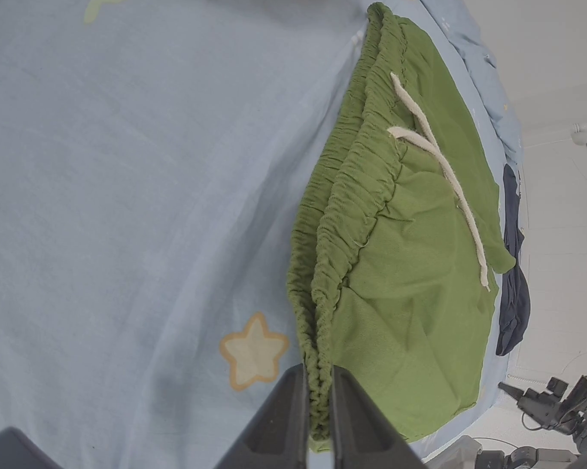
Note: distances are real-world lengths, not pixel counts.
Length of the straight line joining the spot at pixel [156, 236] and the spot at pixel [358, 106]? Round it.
Around 6 inches.

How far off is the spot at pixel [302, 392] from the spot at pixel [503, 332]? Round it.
Around 27 inches.

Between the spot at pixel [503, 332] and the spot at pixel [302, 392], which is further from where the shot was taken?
The spot at pixel [503, 332].

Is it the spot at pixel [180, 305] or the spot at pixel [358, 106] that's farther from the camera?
The spot at pixel [358, 106].

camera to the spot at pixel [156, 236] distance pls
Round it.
Around 3 inches.

